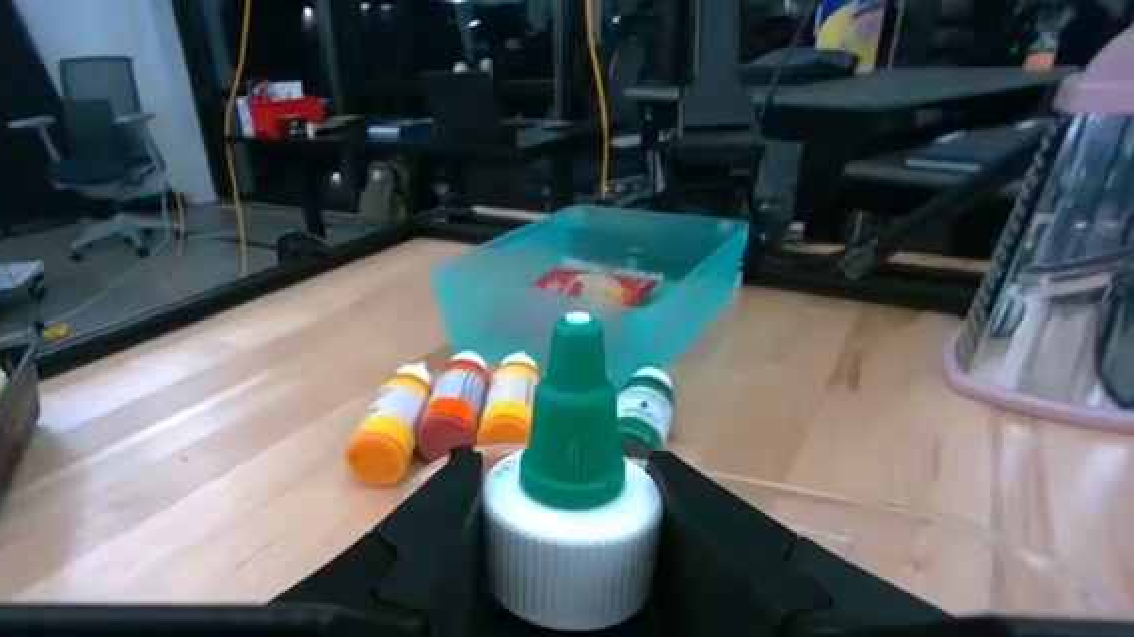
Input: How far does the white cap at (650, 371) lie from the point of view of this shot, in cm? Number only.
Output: 42.1
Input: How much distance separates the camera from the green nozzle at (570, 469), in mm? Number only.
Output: 87
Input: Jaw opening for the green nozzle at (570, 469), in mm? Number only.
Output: 11
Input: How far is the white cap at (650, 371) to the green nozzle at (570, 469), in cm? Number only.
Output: 34.6
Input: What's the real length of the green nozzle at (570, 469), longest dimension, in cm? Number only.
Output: 2.7
